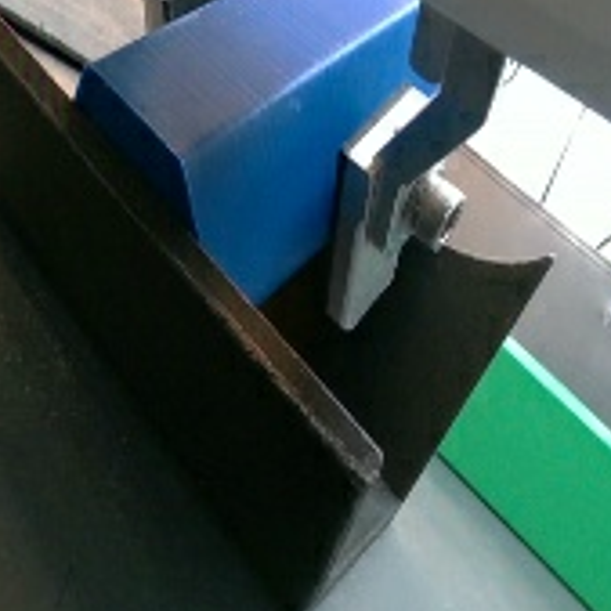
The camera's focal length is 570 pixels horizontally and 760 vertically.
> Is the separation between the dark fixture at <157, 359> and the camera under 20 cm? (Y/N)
Y.
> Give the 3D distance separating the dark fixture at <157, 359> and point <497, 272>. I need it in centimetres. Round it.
10 cm.
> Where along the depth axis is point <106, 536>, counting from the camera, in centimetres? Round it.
9 cm.
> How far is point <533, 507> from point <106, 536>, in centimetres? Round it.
23 cm.
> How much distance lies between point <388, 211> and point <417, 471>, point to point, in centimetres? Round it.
8 cm.
